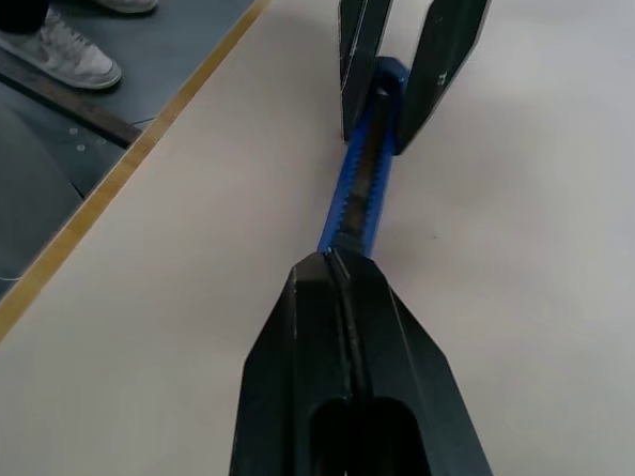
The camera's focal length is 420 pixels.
Pixel 235,60 appears at a camera distance of 15 cm.
As far as I can tell, pixel 338,316 is 7 cm from the camera.
The distance from the camera to pixel 48,309 comes out to 11 cm.
